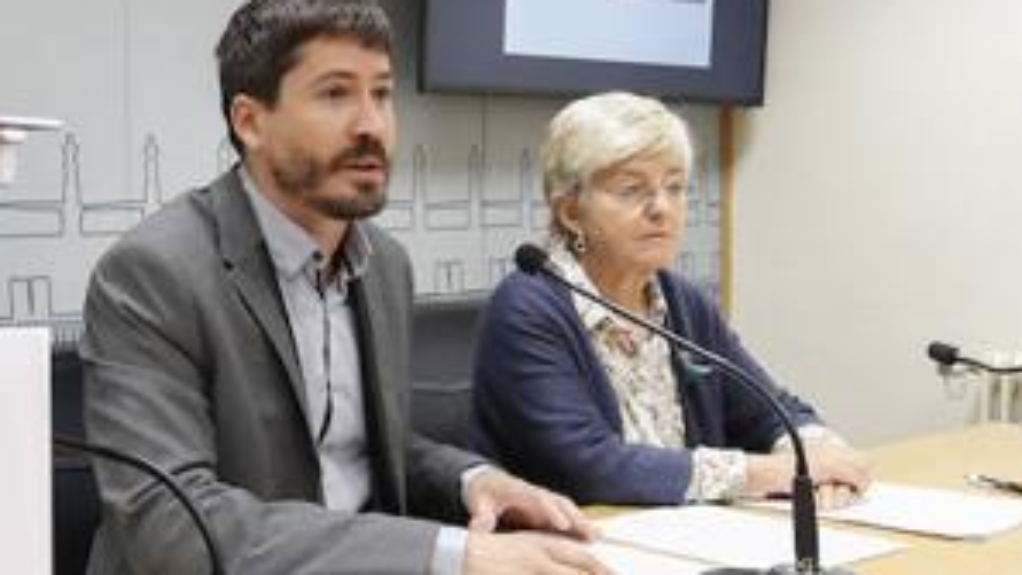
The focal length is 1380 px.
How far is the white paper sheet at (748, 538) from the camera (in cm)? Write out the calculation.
Edges: (602, 538), (897, 540)
Physical span ≈ 31.2 cm
Apparent span = sqrt((897 - 602)^2 + (540 - 538)^2) = 295 px
Depth = focal length * physical span / apparent span = 1380 * 31.2 / 295 = 146.0 cm
